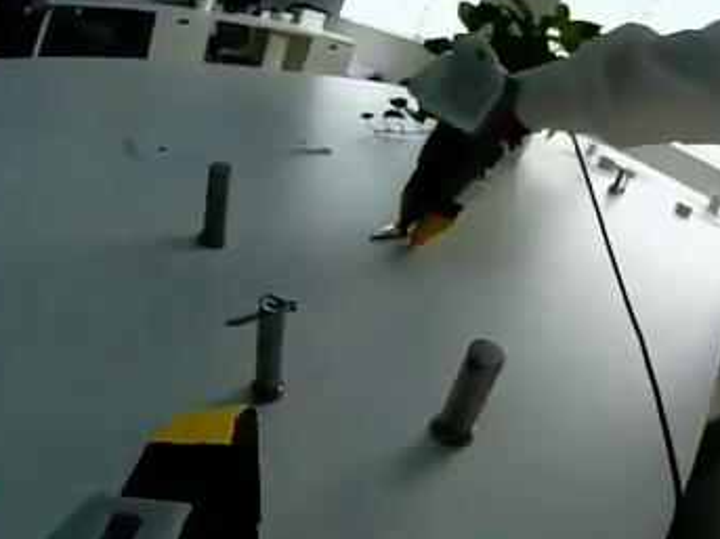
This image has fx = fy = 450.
Which lies at the greater depth: the pins at (x=267, y=349) or the surface at (x=569, y=397)? Tell me briefly. Looks like the surface at (x=569, y=397).
Guess how far the surface at (x=347, y=126) is from the lens. Answer in a sentence. I'd say 779 mm.
Let me know the depth of the surface at (x=632, y=275). Answer in a sentence. That's 505 mm.
